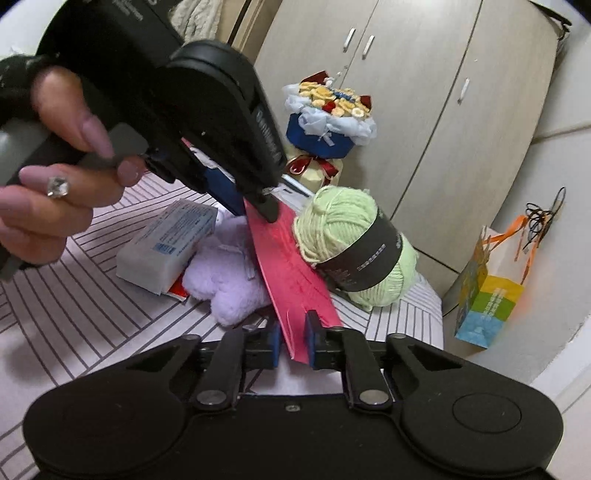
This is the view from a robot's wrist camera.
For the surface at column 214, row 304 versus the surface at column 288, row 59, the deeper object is the surface at column 288, row 59.
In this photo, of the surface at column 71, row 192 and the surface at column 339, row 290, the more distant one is the surface at column 339, row 290.
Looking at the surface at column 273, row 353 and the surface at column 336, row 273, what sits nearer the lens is the surface at column 273, row 353.
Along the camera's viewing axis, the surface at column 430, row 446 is 37 mm out.
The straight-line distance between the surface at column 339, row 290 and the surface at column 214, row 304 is 131 mm.
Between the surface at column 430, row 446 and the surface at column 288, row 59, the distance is 1099 mm.
